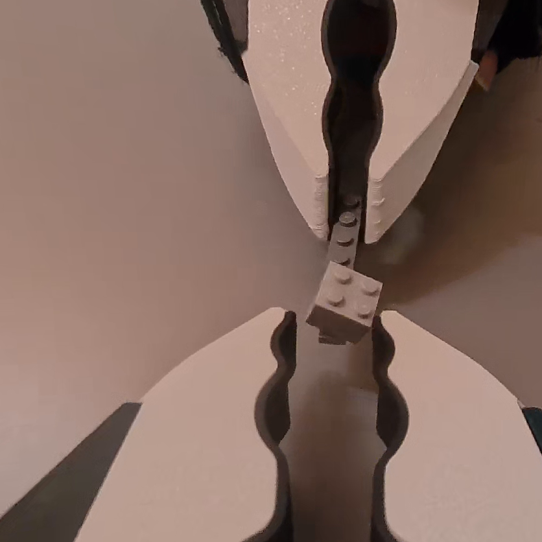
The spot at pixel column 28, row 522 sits 7.1 cm from the camera.
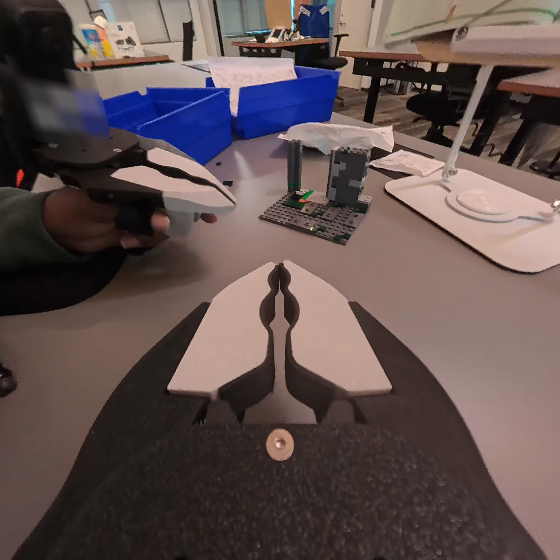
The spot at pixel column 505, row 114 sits 280.6 cm from the camera.
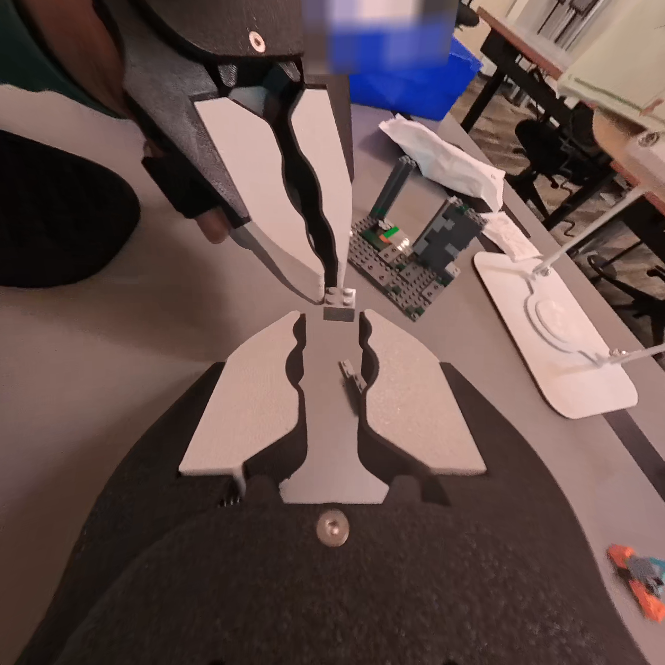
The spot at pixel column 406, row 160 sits 28.8 cm from the camera.
